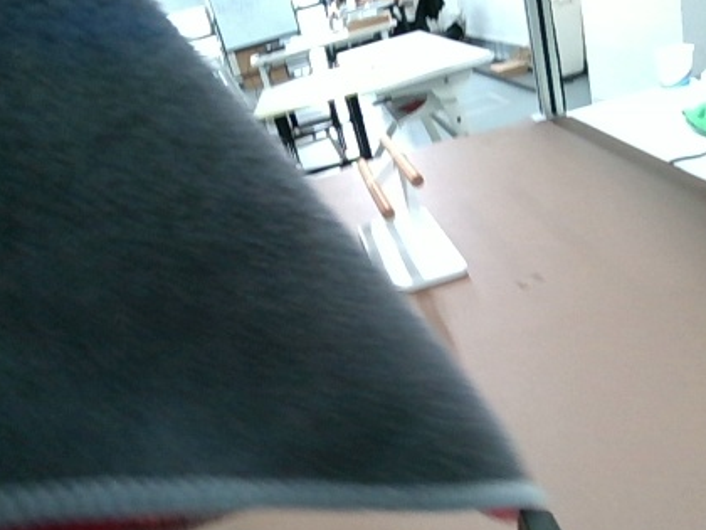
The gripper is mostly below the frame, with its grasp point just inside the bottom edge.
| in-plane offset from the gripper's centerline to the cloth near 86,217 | left 4 cm, then up 8 cm |
